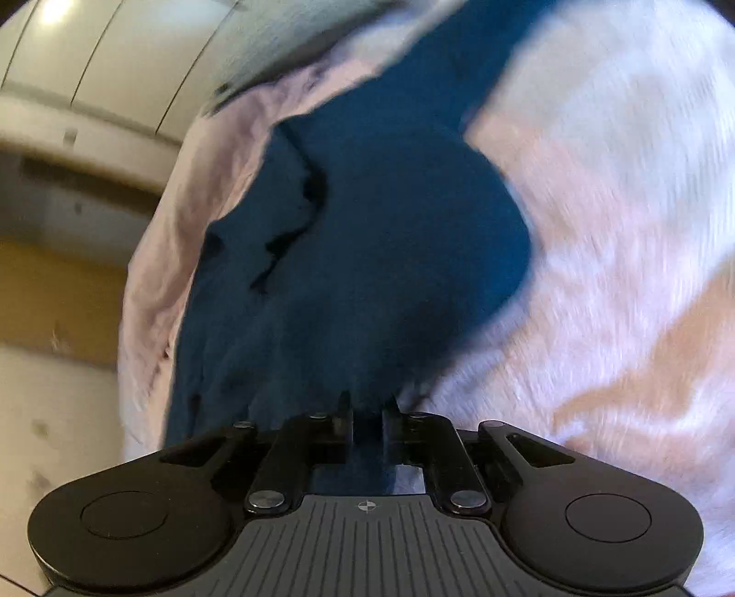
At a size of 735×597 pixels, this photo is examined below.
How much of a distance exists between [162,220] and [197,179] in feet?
0.339

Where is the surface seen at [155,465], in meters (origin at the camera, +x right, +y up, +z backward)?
(-0.046, -0.031, -0.059)

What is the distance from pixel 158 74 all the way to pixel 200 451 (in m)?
1.995

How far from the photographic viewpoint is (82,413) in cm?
127.3

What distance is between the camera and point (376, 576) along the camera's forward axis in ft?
0.127

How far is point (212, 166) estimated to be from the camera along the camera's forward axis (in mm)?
464

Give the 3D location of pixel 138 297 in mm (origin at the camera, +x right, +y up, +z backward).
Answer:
(-459, 46, -570)

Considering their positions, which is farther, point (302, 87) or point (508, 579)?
point (302, 87)

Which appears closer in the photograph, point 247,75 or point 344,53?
point 344,53

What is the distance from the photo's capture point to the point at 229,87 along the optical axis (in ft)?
1.301

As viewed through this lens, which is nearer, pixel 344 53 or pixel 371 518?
pixel 371 518

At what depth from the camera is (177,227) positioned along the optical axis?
50.7cm

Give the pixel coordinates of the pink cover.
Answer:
(619,275)

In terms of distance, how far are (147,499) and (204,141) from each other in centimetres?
54.9

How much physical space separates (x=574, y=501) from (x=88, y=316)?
220.7cm

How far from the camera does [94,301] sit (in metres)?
1.570

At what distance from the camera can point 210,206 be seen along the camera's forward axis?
1.620 ft

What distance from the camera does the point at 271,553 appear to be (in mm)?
42
